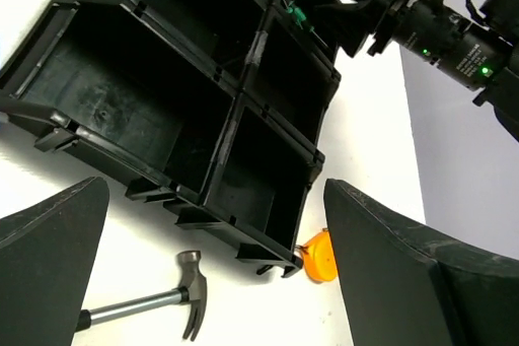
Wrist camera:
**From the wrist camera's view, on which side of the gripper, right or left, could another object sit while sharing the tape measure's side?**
Right

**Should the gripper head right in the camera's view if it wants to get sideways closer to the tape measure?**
Yes

